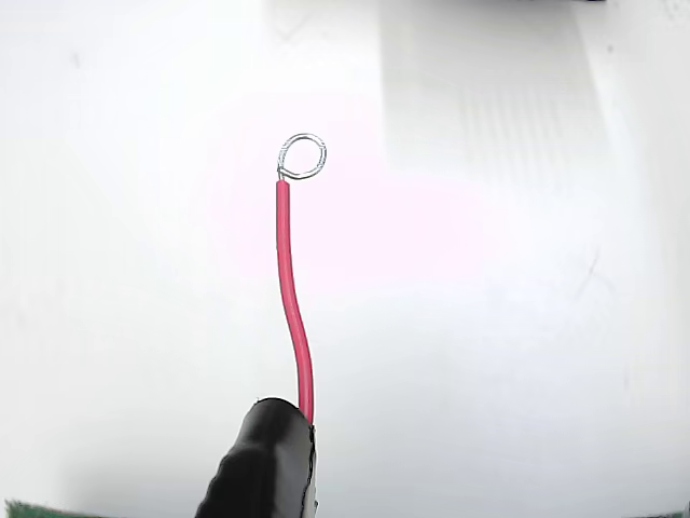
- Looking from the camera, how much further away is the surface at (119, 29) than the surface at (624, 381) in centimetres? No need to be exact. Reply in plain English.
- The distance from the camera to the surface at (119, 29) exceeds that to the surface at (624, 381) by 9 centimeters.
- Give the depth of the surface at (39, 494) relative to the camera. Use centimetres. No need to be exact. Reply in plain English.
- The estimated depth of the surface at (39, 494) from the camera is 23 centimeters.
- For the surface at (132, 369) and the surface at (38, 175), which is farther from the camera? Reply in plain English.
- In terms of distance to the camera, between the surface at (132, 369) and the surface at (38, 175) the larger belongs to the surface at (38, 175).
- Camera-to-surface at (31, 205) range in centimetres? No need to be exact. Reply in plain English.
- From the viewpoint of this photo, the surface at (31, 205) is 28 centimeters away.
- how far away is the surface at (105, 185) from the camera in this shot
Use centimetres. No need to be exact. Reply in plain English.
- Relative to the camera, the surface at (105, 185) sits at a depth of 28 centimeters.
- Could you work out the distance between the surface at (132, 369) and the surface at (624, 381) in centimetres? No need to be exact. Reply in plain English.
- The distance from the surface at (132, 369) to the surface at (624, 381) is 17 centimeters.
